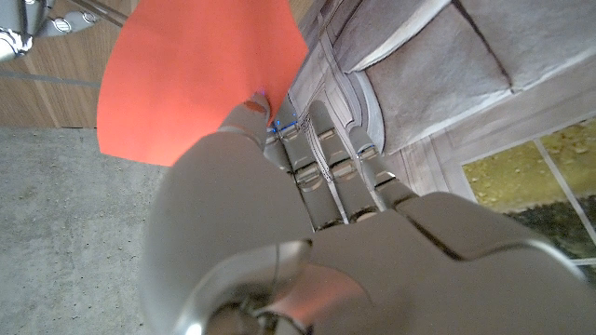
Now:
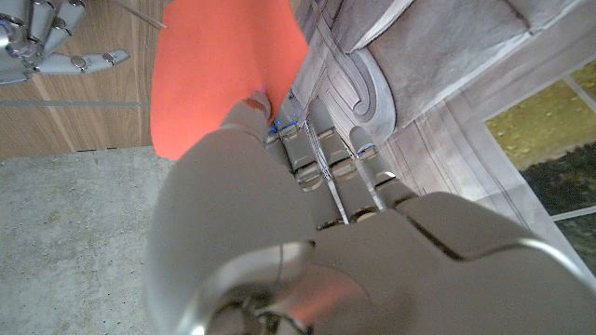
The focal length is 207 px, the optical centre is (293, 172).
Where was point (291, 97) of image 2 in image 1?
[289, 101]
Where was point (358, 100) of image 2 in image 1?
[351, 119]
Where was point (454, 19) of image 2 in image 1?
[448, 62]
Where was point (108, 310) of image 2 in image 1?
[80, 293]
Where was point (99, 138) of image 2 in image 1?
[86, 116]
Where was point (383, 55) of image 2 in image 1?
[379, 81]
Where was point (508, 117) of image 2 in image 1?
[483, 166]
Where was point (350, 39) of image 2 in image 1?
[350, 60]
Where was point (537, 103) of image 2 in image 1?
[509, 158]
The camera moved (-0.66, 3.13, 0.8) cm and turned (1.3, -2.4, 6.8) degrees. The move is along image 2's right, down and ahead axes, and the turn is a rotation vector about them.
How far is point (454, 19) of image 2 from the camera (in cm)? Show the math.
In image 1: (448, 62)
Lens distortion: small, but non-square pixels can throw off triangulation
Depth: about 30.6 cm
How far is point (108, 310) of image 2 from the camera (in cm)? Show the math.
In image 1: (80, 293)
Lens distortion: small, but non-square pixels can throw off triangulation
Depth: about 56.6 cm
